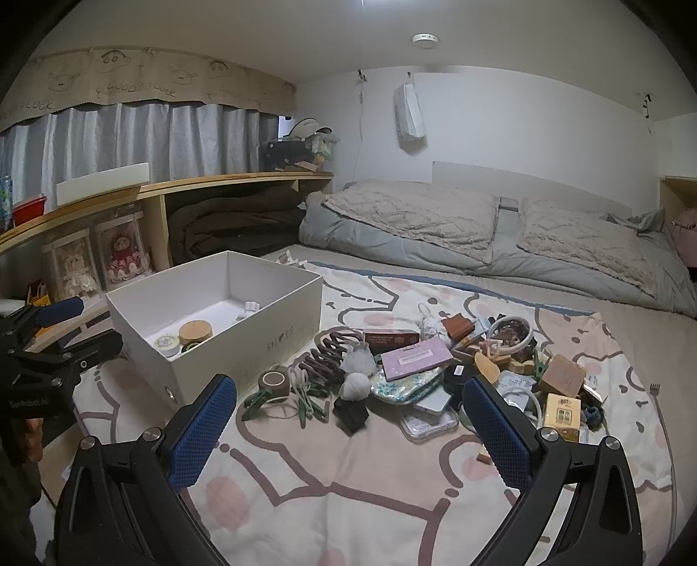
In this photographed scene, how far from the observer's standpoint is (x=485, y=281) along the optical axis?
829 millimetres

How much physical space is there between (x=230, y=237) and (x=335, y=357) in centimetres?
62.7

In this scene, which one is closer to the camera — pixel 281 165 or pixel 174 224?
pixel 174 224

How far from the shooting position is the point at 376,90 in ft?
3.718

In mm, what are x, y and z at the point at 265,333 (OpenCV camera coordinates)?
(-120, 47, 360)

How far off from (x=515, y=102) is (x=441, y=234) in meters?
0.877

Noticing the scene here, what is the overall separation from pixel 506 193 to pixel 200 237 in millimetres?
1311

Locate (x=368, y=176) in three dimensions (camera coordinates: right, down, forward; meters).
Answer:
(0.097, -0.680, 1.372)

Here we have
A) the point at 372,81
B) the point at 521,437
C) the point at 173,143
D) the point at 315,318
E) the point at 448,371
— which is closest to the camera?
the point at 521,437

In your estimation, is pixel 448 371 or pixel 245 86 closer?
pixel 448 371

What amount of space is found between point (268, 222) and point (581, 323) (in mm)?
1034

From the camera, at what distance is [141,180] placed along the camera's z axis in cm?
47.4

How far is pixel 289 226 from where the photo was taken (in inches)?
40.71

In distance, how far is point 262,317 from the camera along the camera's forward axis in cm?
34.4

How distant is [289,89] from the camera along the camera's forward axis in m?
1.260

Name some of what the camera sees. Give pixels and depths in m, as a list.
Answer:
- brown coil clip [329, 355]: 0.382 m
- purple card [416, 359]: 0.366 m
- tape roll [275, 383]: 0.333 m

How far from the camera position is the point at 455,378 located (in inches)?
12.81

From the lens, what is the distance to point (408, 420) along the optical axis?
11.82 inches
